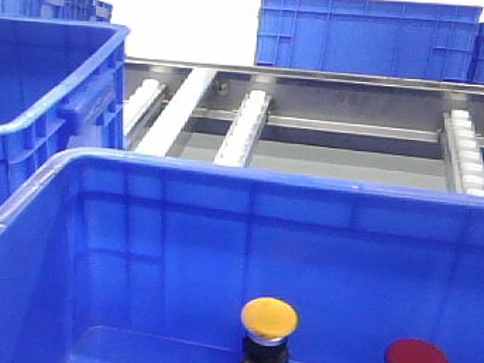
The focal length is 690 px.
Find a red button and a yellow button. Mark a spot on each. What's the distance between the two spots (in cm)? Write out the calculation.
Red button: at (416, 360), depth ≈ 45.0 cm
Yellow button: at (268, 315), depth ≈ 48.5 cm
Gap across the image ≈ 9.3 cm
Depth gap = 48.5 − 45.0 = 3.5 cm
Straight-line distance = √(gap across the image² + depth gap²) = √(9.3² + 3.5²) = 9.9 cm
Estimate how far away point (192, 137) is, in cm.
108.4
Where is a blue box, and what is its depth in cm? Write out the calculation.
Location: (309, 33)
Edge pixels: (259, 28), (473, 44)
Span in the image = √((473 − 259)² + (44 − 28)²) = 215 px
Actual span ≈ 43.2 cm
Distance = focal length × actual span / span in the image = 690 × 43.2 / 215 = 138.6 cm
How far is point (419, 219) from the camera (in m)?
0.463
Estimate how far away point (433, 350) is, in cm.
45.7
